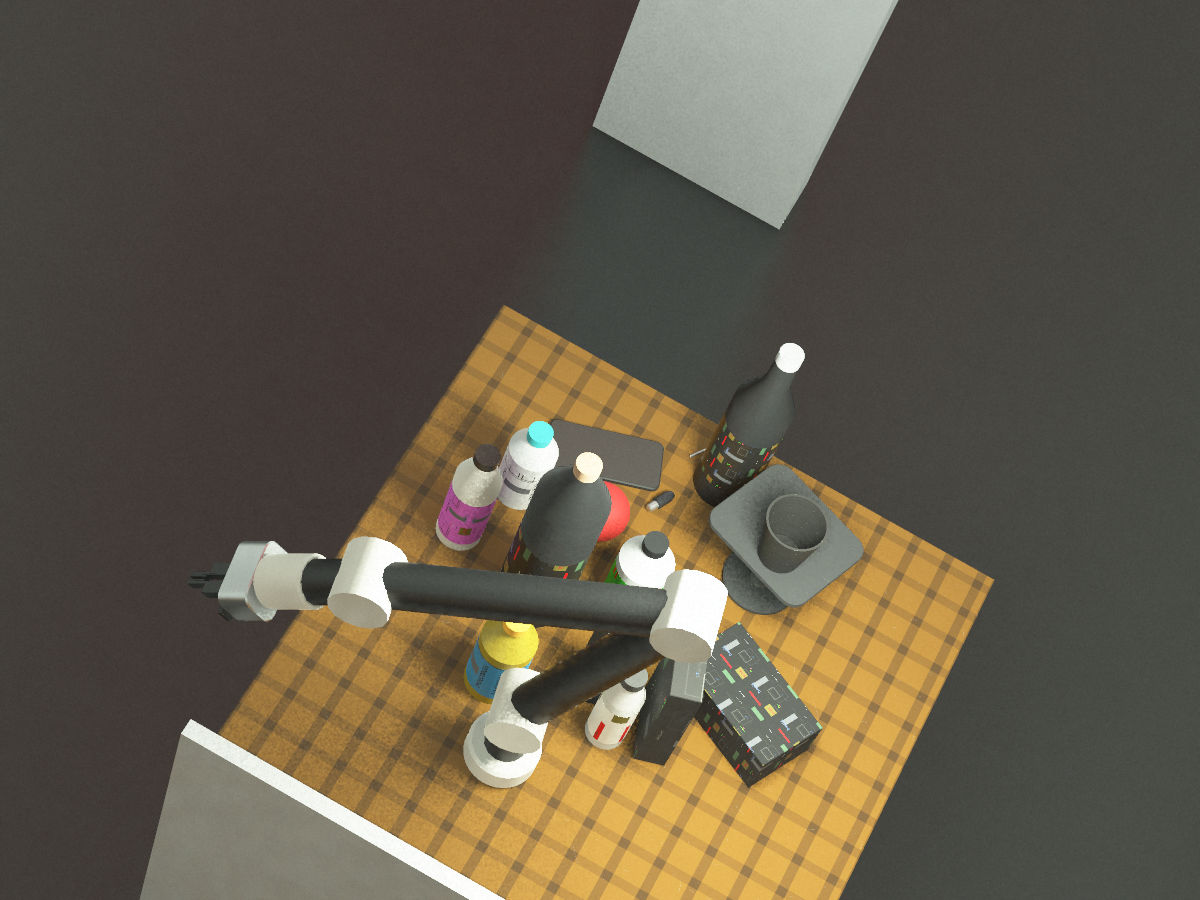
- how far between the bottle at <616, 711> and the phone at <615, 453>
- About 0.41m
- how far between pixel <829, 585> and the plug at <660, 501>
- About 0.23m
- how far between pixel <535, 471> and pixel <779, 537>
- About 0.30m
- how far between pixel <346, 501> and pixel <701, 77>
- About 0.94m
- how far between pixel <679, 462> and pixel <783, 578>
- About 0.26m
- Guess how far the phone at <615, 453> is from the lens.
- About 3.45m
